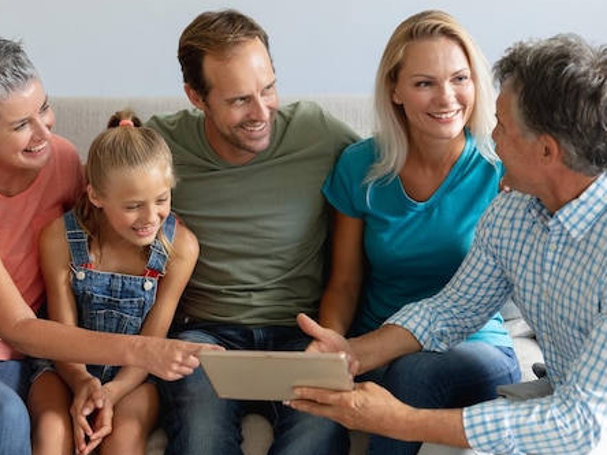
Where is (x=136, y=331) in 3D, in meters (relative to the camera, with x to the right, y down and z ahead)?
(-0.35, 0.22, 2.27)

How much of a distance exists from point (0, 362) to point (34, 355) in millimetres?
128

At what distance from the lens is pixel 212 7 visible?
3.10 metres

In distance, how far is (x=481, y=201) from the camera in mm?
2284

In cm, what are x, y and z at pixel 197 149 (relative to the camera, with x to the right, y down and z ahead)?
(-23, -17, 239)

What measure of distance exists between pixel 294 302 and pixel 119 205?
0.46 metres

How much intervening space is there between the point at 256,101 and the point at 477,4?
1094mm

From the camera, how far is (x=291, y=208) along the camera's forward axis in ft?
7.76

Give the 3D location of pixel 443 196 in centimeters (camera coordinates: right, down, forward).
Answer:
(29, -6, 228)

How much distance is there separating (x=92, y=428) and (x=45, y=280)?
34cm

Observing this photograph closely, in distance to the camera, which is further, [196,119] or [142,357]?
[196,119]

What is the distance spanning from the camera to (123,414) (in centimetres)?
213

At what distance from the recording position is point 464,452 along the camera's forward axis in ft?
6.22

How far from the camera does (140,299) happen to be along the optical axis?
89.1 inches

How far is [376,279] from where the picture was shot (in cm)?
238

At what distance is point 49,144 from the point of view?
2.23 m

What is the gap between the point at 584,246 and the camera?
187 centimetres

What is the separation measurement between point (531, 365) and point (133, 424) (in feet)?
2.93

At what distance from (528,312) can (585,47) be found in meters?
0.51
